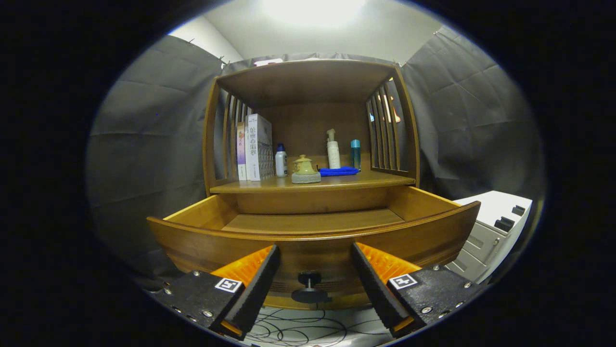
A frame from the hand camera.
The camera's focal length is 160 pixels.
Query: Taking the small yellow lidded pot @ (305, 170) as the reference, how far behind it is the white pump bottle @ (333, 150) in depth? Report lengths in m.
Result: about 0.190 m
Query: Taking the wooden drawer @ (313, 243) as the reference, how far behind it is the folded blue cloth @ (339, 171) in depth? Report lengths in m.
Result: about 0.379 m
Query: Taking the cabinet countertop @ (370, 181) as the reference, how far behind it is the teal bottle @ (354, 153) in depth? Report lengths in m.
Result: about 0.218 m
